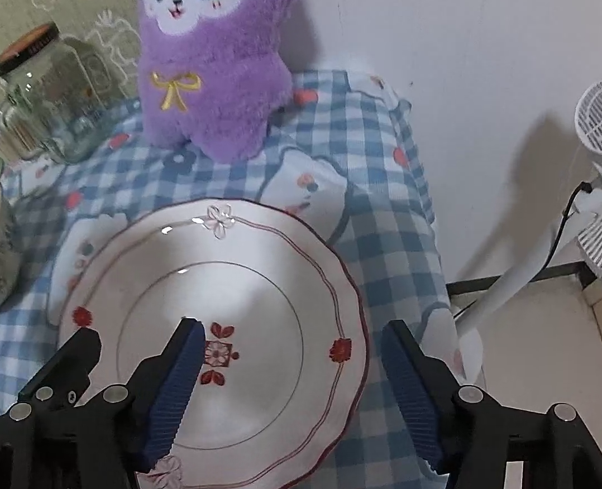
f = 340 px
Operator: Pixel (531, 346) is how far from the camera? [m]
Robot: Around 0.828 meters.
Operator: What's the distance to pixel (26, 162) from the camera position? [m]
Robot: Looks like 0.305 meters.
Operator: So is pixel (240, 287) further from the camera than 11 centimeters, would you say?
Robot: yes
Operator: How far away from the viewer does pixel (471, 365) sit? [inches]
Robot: About 30.2 inches from the camera.
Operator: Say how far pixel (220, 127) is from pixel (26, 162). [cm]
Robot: Somewhere around 27.6 centimeters.
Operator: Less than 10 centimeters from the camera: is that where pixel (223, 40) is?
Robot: no
